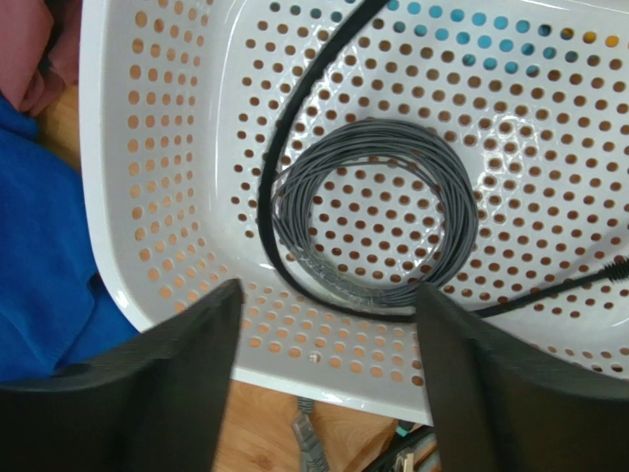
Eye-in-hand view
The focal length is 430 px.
Q1. is the camera less than 0.2 m away from the spot @ <309, 432>
A1. no

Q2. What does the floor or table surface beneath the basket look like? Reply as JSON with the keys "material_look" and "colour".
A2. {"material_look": "wood", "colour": "light brown"}

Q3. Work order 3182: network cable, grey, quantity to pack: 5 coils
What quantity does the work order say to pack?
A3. 5 coils

Q4. Which is further off, the spot at <622, 73> or the spot at <494, 368>?
A4. the spot at <622, 73>

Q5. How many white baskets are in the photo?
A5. There is one white basket.

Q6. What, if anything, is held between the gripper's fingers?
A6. Nothing; the fingers are open

Q7. Does the spot at <607, 278> lie beyond 0.1 m of the camera?
A7. yes

